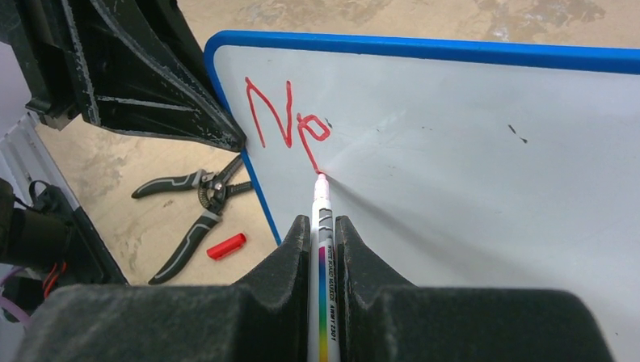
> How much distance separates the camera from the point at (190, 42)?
The distance from the camera to the point at (190, 42) is 19.2 cm.
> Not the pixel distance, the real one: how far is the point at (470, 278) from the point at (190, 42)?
The segment joining the point at (470, 278) and the point at (190, 42) has a length of 20.5 cm.
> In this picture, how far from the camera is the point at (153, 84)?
The point at (153, 84) sits 19.0 cm from the camera.
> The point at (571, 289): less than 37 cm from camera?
yes
